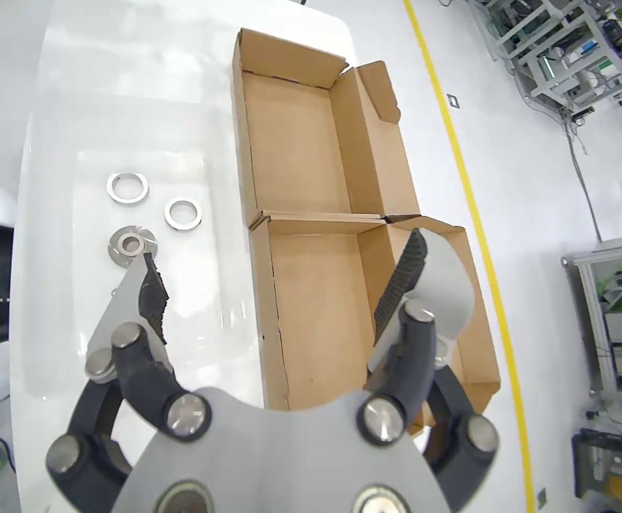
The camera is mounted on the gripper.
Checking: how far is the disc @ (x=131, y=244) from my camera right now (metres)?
0.302 m
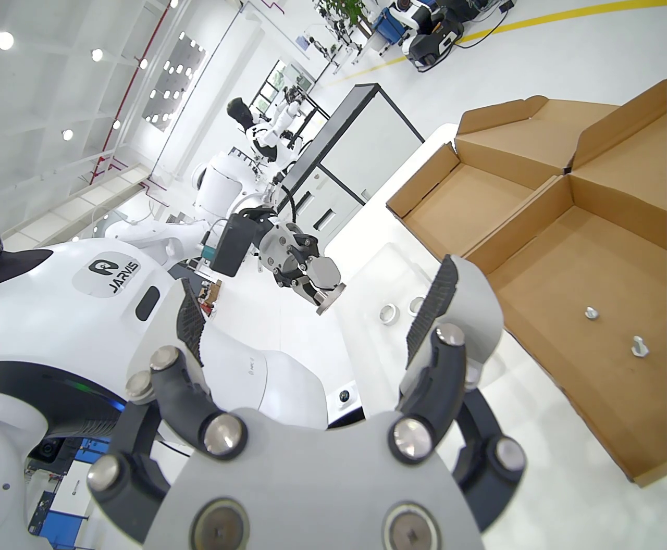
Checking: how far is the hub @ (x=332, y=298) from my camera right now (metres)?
0.323 m
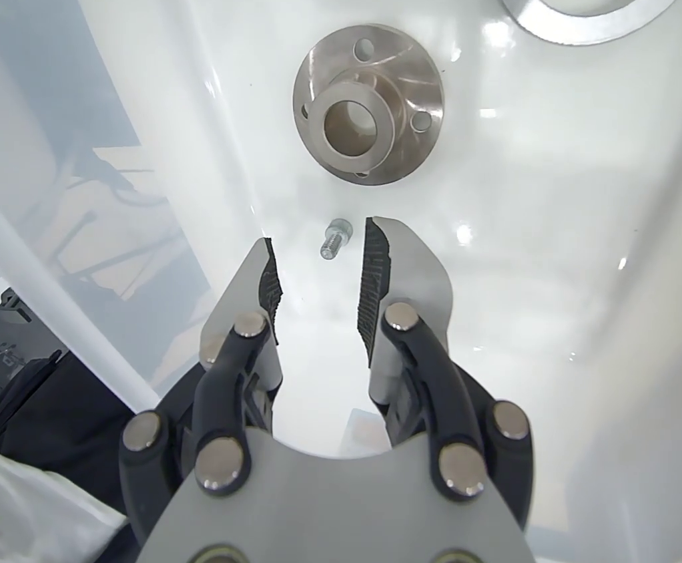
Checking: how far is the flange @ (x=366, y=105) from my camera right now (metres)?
0.091 m
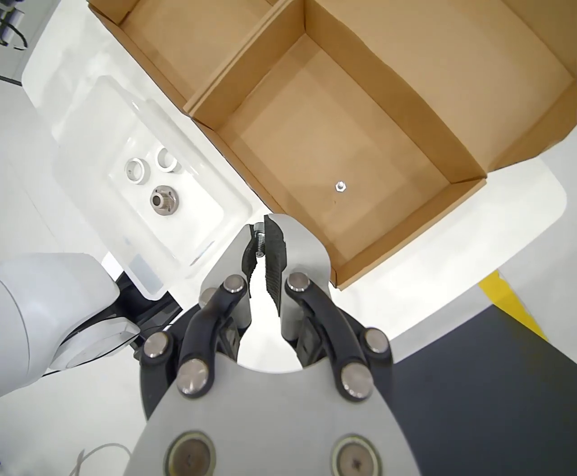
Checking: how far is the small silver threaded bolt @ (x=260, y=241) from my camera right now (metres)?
0.129 m
